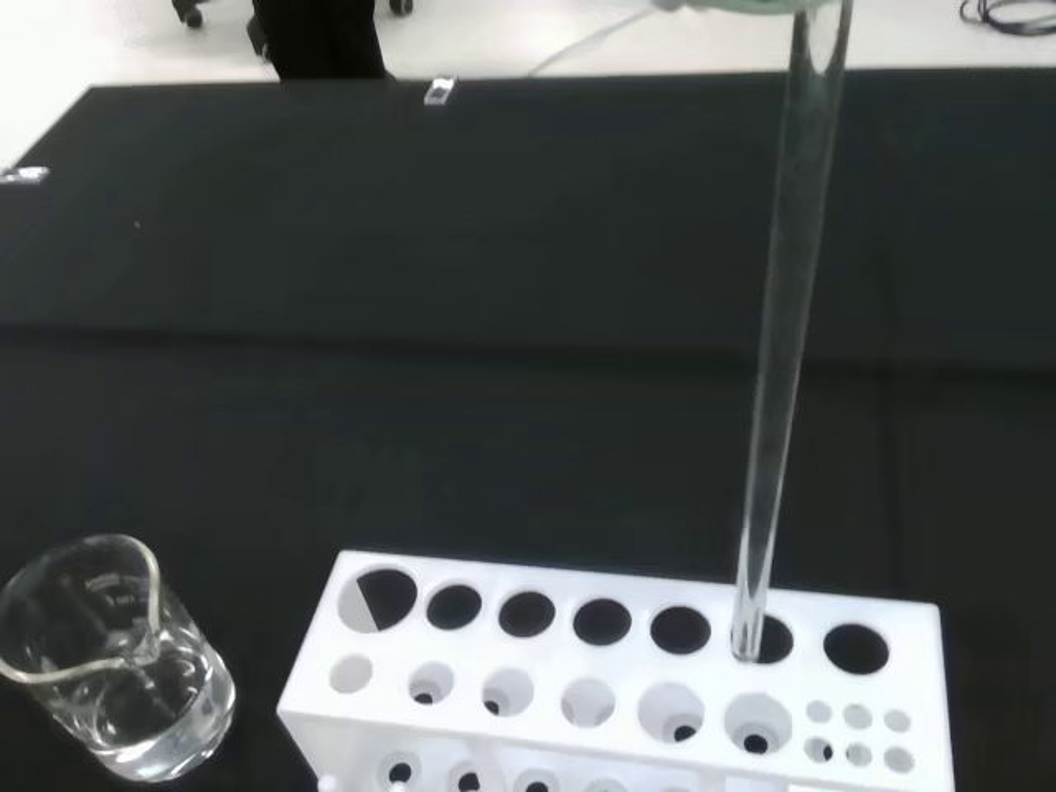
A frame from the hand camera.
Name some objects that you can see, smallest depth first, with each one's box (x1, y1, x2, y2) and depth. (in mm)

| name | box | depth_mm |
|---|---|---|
| white test tube rack | [279, 551, 954, 792] | 366 |
| glass beaker | [0, 535, 236, 782] | 448 |

